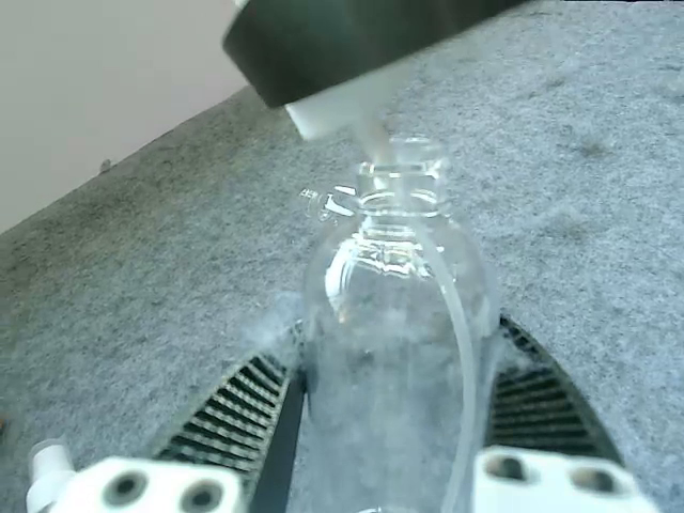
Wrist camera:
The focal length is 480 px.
Prompt: Is the open bottle at (389, 352) nearer the camera than the spot at (570, 416) is?
Response: no

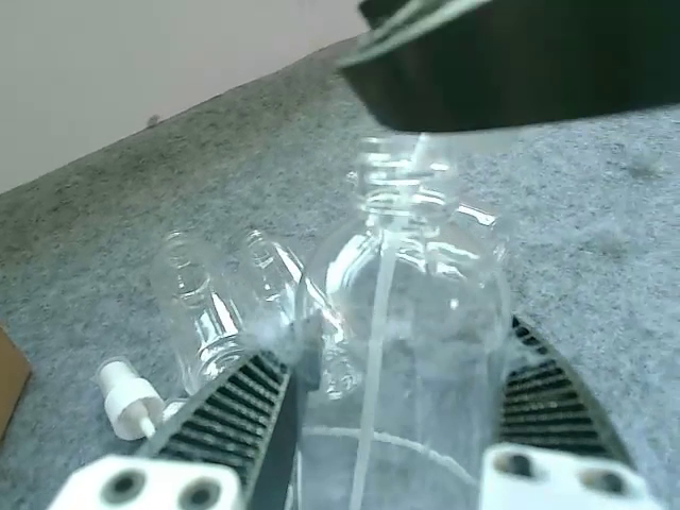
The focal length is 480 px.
Prompt: Is the spot at (62, 129) nearer the camera than the spot at (12, 364) is?
Response: no

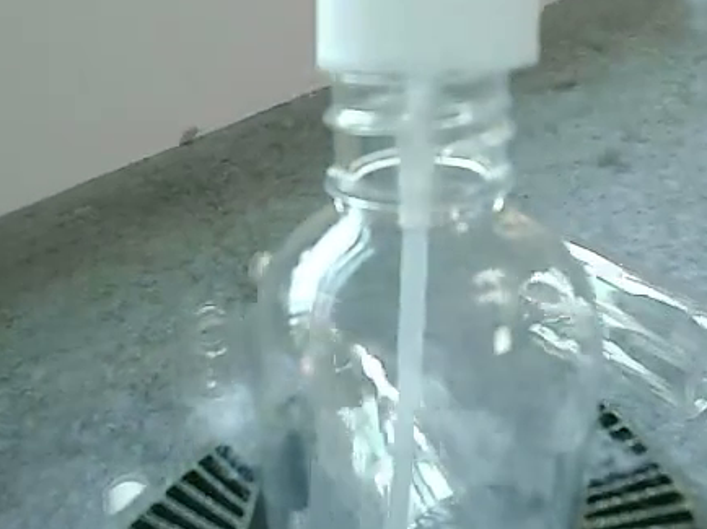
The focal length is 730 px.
Prompt: Is the spot at (250, 49) nearer the camera than the spot at (145, 209) is?
Response: no

